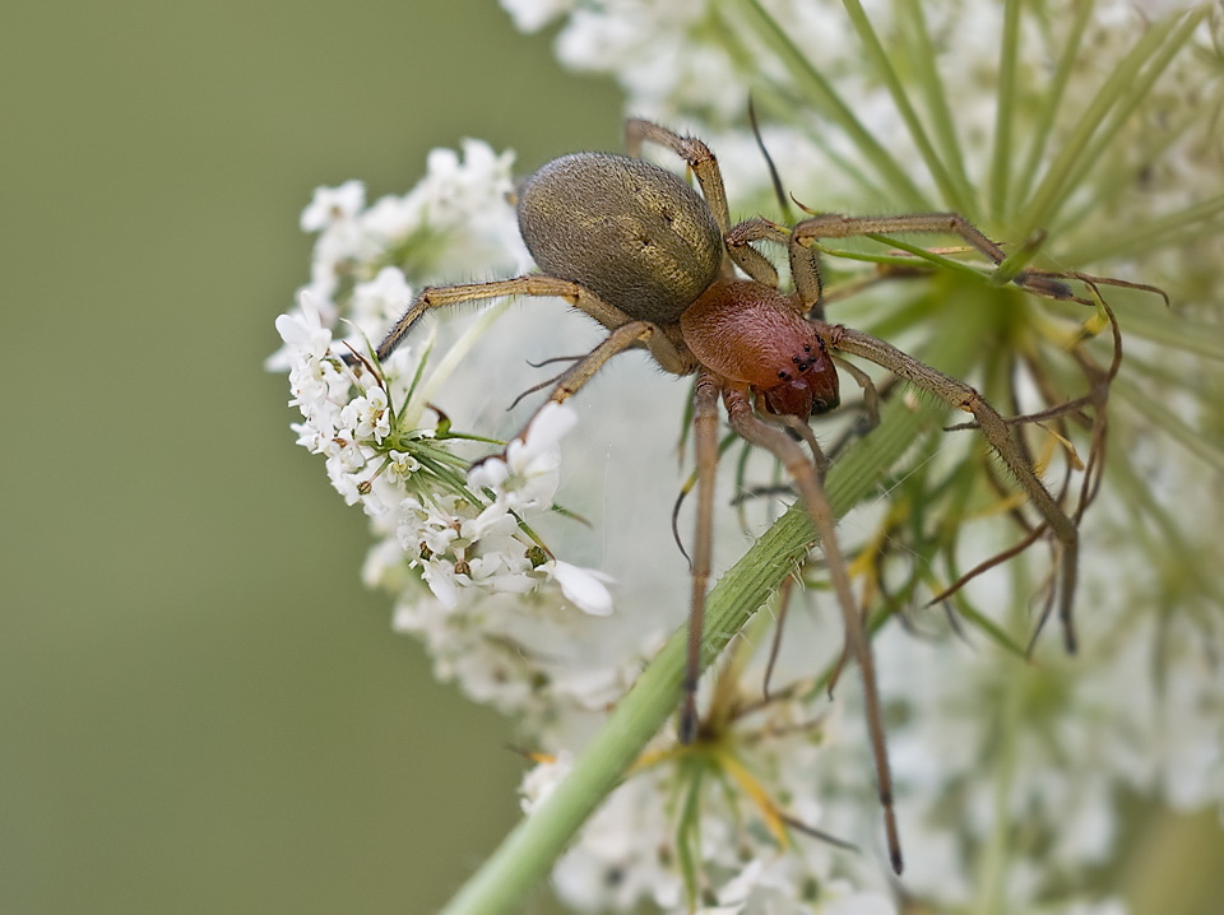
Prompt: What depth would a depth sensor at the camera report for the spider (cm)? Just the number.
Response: 6.1

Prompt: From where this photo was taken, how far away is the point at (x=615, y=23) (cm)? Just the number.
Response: 7.6

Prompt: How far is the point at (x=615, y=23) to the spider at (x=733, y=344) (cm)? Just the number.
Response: 2.0

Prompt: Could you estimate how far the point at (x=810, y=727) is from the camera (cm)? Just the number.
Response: 6.6

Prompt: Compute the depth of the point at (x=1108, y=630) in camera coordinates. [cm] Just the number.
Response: 7.9

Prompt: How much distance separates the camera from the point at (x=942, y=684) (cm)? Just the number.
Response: 8.0

